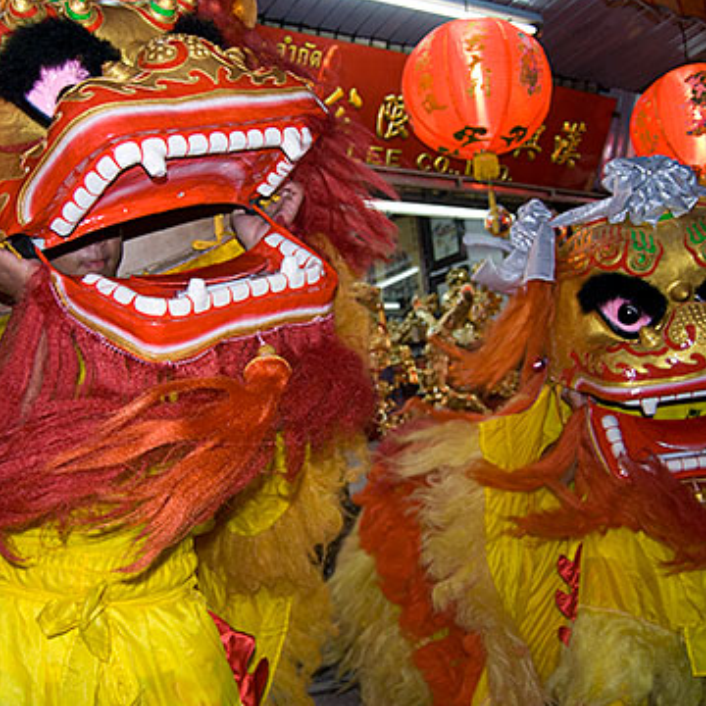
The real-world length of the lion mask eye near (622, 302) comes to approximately 0.5 ft.
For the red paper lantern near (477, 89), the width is 1.3 ft.
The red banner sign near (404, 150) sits 13.8 ft from the camera.
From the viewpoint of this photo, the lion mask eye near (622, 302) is 6.9 ft away.
